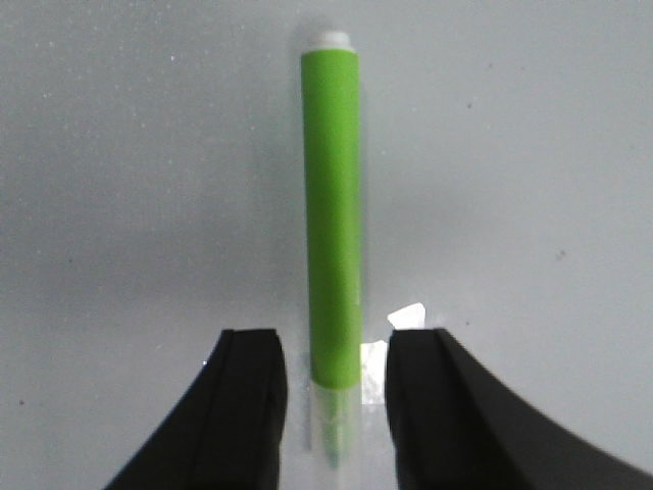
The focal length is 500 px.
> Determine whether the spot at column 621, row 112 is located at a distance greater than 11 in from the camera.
No.
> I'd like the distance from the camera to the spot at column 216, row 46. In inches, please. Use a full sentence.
Measured from the camera, the spot at column 216, row 46 is 5.5 in away.
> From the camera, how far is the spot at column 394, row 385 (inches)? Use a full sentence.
In this image, the depth of the spot at column 394, row 385 is roughly 4.0 in.
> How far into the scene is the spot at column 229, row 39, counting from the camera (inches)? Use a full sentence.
In this image, the depth of the spot at column 229, row 39 is roughly 5.5 in.
